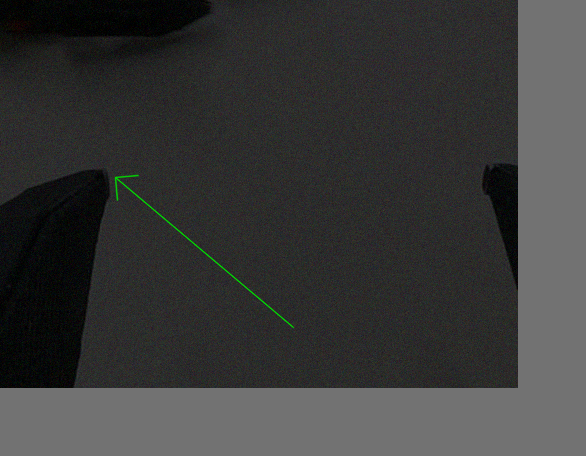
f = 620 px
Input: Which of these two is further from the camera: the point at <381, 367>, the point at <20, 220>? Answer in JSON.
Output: {"estimate": "point at <381, 367>"}
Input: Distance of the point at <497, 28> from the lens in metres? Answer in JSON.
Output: {"estimate_m": 0.322}
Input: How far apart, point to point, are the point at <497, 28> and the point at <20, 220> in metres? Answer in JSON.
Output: {"estimate_m": 0.304}
